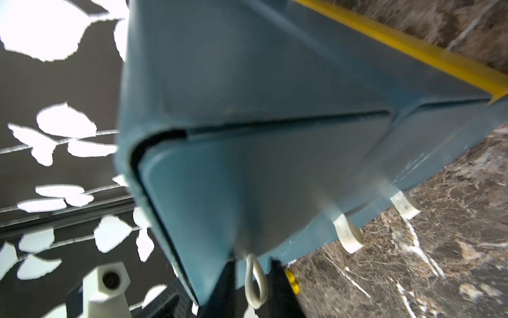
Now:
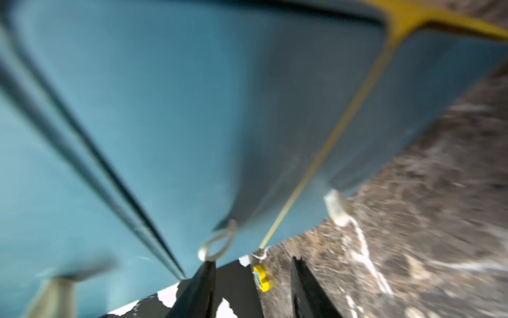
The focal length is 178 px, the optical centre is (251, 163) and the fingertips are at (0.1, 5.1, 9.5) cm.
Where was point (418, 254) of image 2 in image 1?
[469, 239]
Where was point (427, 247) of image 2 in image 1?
[476, 233]
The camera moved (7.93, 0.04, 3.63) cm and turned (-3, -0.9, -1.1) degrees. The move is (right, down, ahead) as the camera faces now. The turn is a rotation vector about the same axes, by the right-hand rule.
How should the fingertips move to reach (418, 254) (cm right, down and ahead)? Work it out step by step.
Same point in image 1: (469, 239)
Lens distortion: small
Without the rotation = (469, 239) rotated by (3, 0.9, 1.1) degrees = (470, 234)
Parallax in x = 470 - 418 = 52 px
Pixels from centre = 470 - 251 = 219 px
Depth = (focal length · move right - pixels from centre · move ahead) / parallax = (178 · 7.93 - 219 · 3.63) / 52 = (1411.54 - 794.97) / 52 = 616.57 / 52 = 11.9 cm
Right of the camera ≈ 11.2 cm
Down from the camera ≈ 5.6 cm
Offset = (right, down, depth) - fingertips = (11.2, 5.6, 11.9) - (0.1, 5.1, 9.5) = (11.1, 0.5, 2.4) cm
Between the fingers? no
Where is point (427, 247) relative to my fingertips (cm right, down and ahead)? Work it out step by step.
Same point in image 1: (476, 233)
Lens distortion: small
Without the rotation = (476, 233) rotated by (3, 0.9, 1.1) degrees = (478, 228)
Parallax in x = 478 - 427 = 51 px
Pixels from centre = 478 - 251 = 227 px
Depth = (focal length · move right - pixels from centre · move ahead) / parallax = (178 · 7.93 - 227 · 3.63) / 51 = (1411.54 - 824.01) / 51 = 587.53 / 51 = 11.5 cm
Right of the camera ≈ 11.4 cm
Down from the camera ≈ 5.1 cm
Offset = (right, down, depth) - fingertips = (11.4, 5.1, 11.5) - (0.1, 5.1, 9.5) = (11.3, 0.0, 2.0) cm
Between the fingers? no
